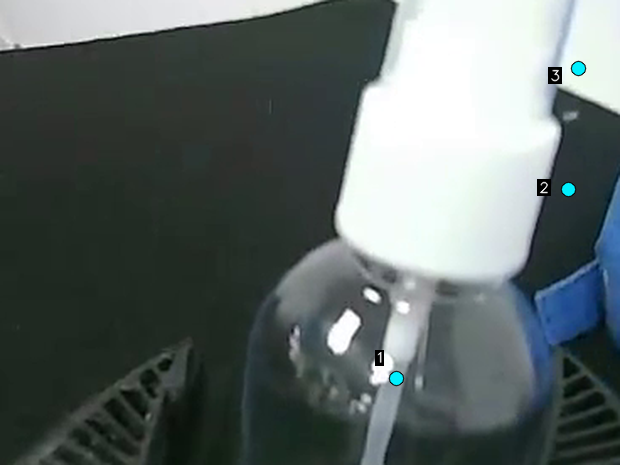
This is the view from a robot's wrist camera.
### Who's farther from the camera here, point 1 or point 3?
point 3

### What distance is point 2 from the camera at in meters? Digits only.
0.317

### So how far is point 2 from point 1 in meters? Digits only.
0.238

